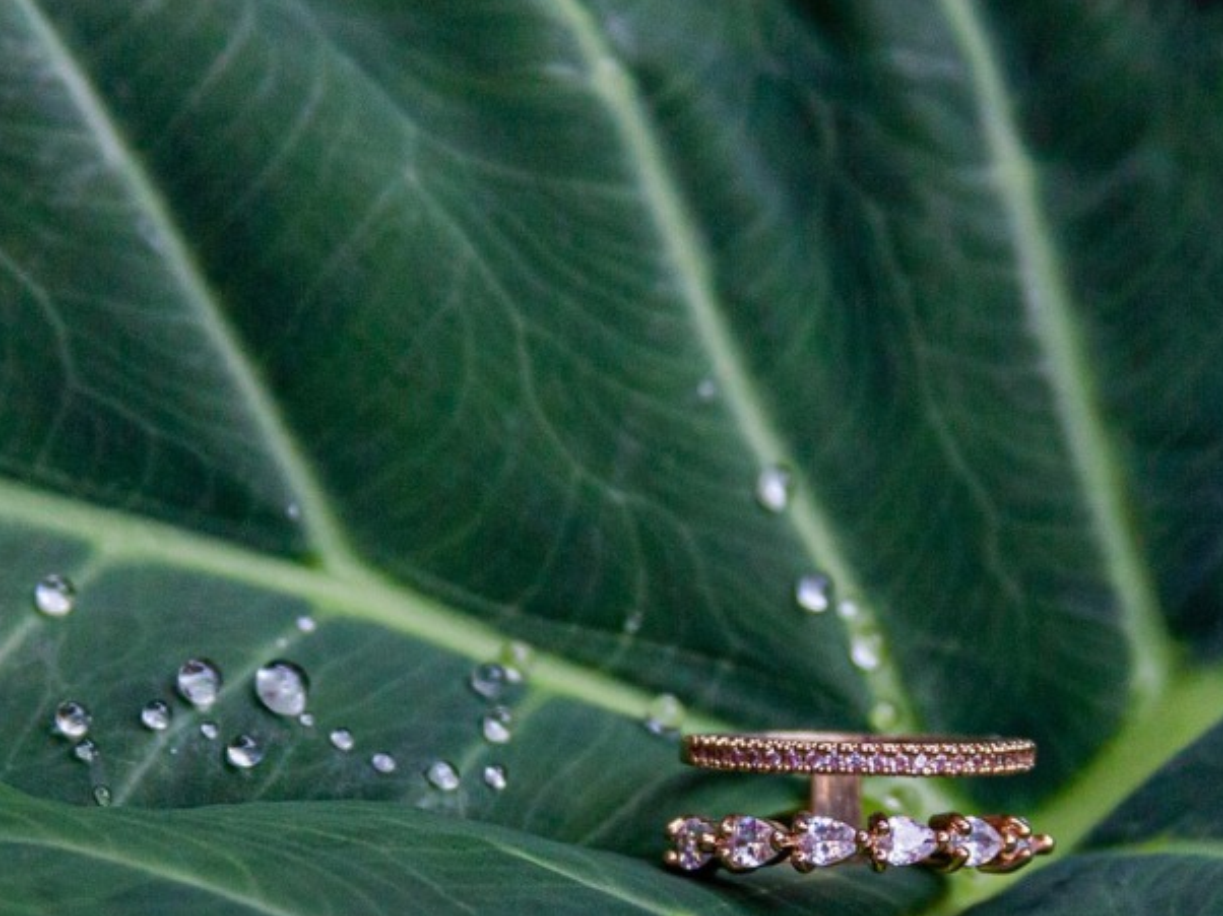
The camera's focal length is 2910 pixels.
Input: The length of the pavé diamond band ring at pixel 842,805 is what?
Output: I'd say 2.1 cm.
